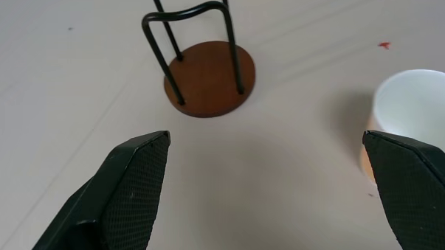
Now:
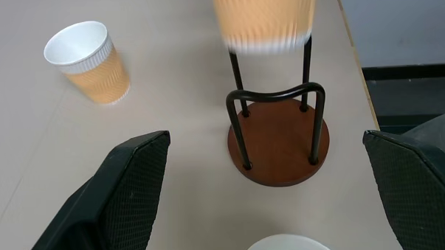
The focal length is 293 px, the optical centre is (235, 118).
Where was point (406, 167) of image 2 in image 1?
on the gripper
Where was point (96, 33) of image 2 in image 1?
out of view
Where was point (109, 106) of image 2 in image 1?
out of view
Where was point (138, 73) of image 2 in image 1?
out of view
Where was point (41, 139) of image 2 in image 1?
out of view
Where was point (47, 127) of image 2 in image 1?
out of view
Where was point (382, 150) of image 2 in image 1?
on the gripper
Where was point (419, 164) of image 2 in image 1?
on the gripper
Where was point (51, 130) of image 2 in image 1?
out of view
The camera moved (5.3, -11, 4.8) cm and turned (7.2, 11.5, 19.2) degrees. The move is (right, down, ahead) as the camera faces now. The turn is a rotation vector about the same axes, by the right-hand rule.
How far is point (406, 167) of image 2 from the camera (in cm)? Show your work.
Same point in image 1: it moves with the camera, so can't triangulate
Depth by eye ≈ 7.8 cm
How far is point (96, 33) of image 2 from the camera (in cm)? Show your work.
Same point in image 1: out of view, so can't triangulate
Depth by eye ≈ 34.9 cm
